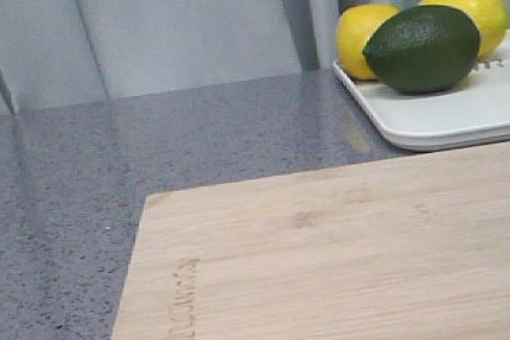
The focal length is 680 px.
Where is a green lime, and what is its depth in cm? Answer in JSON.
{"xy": [424, 49], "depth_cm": 49.6}
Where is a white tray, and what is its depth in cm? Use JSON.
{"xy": [505, 101], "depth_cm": 49.2}
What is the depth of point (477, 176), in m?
0.341
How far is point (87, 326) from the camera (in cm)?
28.7
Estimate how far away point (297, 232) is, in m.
0.307
